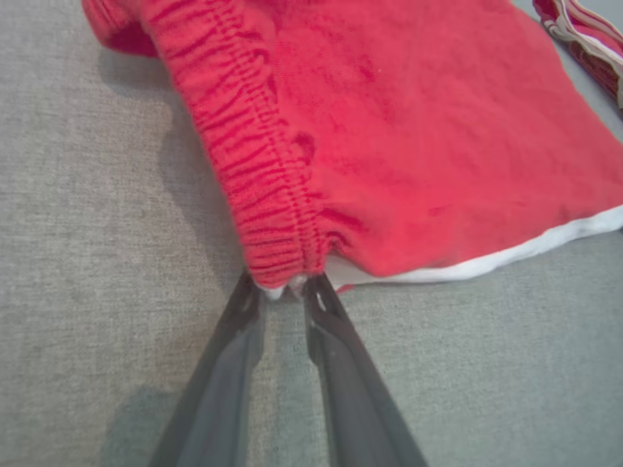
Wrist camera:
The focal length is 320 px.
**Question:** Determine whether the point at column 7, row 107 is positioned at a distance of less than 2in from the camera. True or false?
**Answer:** False.

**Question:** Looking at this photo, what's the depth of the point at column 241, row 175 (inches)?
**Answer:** 3.1in.

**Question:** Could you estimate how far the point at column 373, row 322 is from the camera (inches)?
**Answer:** 5.0in.

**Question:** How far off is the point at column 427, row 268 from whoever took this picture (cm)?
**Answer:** 13.2cm.

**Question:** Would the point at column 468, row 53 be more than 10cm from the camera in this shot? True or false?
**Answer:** True.

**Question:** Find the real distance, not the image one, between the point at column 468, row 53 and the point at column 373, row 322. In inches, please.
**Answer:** 5.6in.

